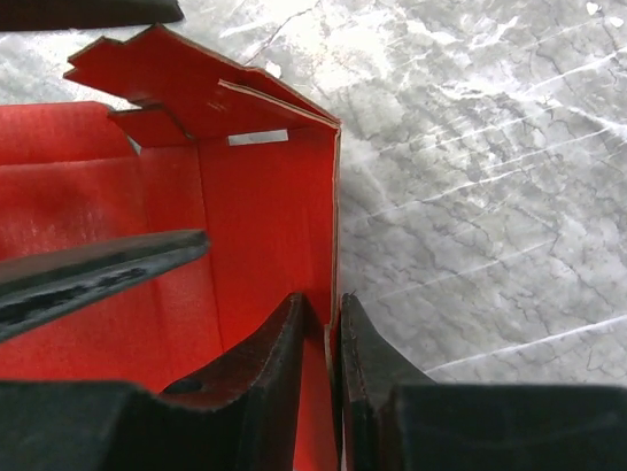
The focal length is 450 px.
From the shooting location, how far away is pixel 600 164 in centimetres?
17.4

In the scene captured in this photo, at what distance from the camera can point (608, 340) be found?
0.614 feet

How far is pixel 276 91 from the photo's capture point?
121 mm

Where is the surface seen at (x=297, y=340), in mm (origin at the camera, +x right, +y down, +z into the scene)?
(-4, 27, 115)

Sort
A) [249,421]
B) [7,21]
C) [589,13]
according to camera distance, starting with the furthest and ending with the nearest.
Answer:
[589,13] > [7,21] > [249,421]

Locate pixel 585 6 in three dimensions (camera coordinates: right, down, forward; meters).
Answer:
(0.101, -0.085, 0.164)

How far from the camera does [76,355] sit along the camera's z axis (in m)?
0.18

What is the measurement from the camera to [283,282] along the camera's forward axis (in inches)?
6.76

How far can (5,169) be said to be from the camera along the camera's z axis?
17.3 centimetres

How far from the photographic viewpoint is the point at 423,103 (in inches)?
6.84

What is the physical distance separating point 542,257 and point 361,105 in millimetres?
97

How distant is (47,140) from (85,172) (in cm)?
1.7

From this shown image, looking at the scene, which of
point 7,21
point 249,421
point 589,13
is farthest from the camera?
point 589,13

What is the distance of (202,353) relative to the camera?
19.6 cm

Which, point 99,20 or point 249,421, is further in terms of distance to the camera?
point 99,20

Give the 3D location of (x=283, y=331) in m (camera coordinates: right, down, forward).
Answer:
(-0.007, 0.023, 0.107)

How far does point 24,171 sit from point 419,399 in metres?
0.19

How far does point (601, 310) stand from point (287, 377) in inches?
6.17

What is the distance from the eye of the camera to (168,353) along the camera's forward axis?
193 mm

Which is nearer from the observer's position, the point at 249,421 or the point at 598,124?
the point at 249,421

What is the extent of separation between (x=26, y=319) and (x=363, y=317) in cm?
7.5

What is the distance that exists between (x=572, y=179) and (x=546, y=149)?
17 mm

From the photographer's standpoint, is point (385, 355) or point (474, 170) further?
point (474, 170)
